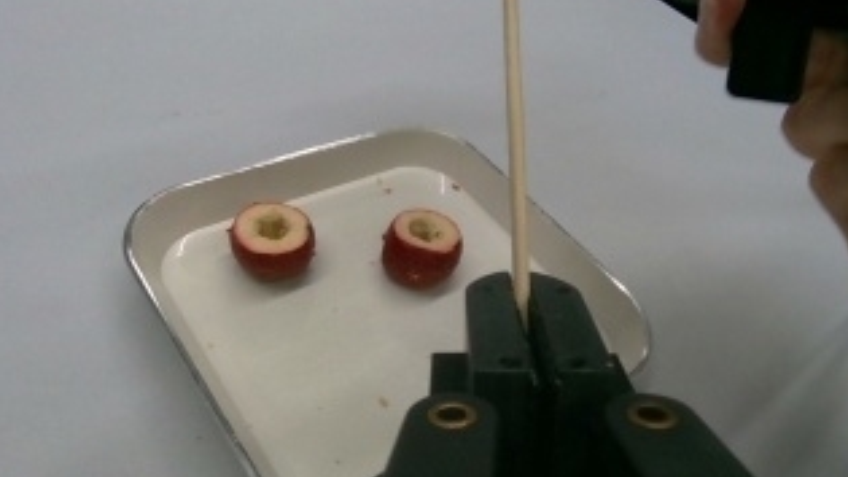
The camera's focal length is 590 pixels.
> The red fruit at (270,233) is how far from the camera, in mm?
214 mm
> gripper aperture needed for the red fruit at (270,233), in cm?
2.8 cm
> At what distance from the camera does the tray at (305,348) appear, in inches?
7.8 in
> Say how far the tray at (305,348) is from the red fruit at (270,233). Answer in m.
0.046 m
